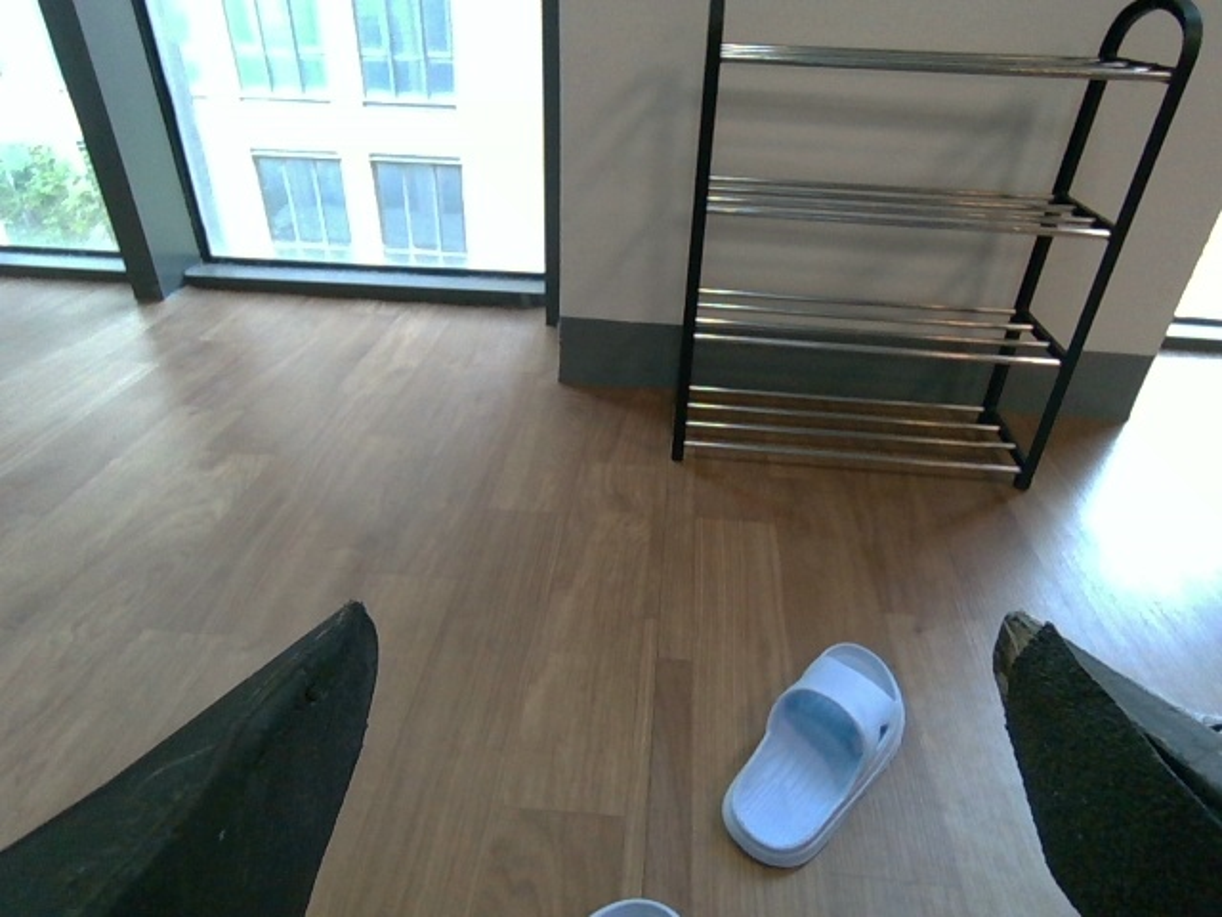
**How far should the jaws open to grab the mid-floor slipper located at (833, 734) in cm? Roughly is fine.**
Roughly 9 centimeters

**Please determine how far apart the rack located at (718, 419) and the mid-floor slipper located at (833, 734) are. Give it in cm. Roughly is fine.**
Roughly 61 centimeters

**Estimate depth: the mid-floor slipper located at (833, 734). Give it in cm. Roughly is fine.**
Roughly 65 centimeters

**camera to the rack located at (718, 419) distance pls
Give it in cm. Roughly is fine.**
Roughly 118 centimeters

